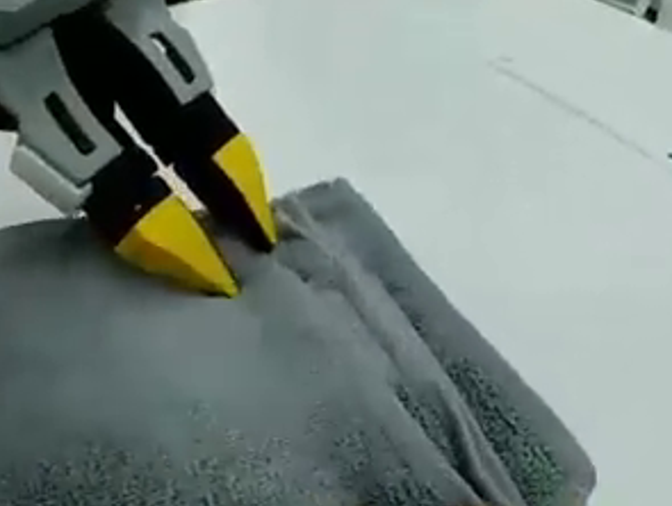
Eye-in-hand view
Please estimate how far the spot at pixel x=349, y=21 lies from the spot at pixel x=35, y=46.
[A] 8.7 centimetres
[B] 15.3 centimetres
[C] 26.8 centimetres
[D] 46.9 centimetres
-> [D]
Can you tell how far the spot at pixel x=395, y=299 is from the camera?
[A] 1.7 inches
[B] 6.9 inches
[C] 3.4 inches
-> [B]
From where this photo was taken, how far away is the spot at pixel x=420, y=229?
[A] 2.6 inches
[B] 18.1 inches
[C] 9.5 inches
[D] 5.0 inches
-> [C]
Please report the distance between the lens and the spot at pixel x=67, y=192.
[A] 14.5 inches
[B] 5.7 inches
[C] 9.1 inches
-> [B]
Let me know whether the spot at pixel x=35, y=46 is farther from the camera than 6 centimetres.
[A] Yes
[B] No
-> [A]
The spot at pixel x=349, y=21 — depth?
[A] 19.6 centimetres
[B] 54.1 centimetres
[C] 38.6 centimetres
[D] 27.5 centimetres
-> [B]
